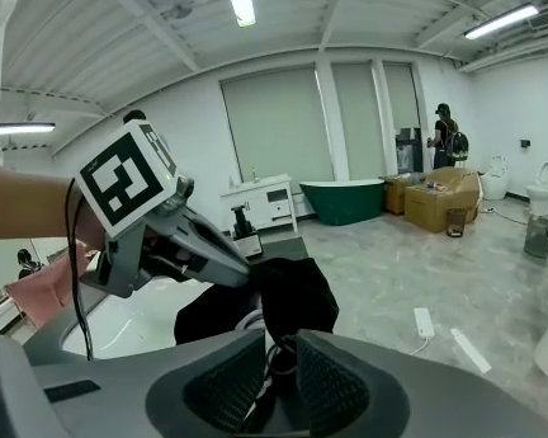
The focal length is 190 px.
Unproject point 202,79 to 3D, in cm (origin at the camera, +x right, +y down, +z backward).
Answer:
(-120.2, -235.6, -279.0)

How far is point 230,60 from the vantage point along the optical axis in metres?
2.481

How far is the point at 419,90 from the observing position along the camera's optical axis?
105.42 inches

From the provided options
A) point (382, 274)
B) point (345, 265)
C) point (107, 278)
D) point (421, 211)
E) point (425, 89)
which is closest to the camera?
point (107, 278)

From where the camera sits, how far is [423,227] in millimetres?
1982

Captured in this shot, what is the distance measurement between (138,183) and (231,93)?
3526mm

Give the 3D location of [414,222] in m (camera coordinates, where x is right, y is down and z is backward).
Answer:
(1.797, 0.021, -2.135)

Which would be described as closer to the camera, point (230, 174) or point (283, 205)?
point (283, 205)

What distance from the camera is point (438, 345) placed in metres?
0.695

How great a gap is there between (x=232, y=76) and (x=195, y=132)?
43.45 inches

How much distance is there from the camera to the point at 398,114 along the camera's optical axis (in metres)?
2.914

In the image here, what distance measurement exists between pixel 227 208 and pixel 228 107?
1737 millimetres

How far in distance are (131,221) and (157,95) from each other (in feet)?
13.042

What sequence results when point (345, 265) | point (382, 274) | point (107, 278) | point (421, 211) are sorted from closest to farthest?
point (107, 278), point (382, 274), point (345, 265), point (421, 211)

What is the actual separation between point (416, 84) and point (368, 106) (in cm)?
115.7

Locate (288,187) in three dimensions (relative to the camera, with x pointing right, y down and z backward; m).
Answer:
(0.202, -0.446, -2.673)

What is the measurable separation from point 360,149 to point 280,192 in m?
1.654

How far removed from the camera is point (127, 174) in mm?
123

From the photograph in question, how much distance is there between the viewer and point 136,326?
41.4 centimetres

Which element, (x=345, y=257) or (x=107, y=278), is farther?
(x=345, y=257)

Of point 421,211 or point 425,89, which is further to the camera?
point 425,89

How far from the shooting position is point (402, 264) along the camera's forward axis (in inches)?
57.35

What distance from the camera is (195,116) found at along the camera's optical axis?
2.951m
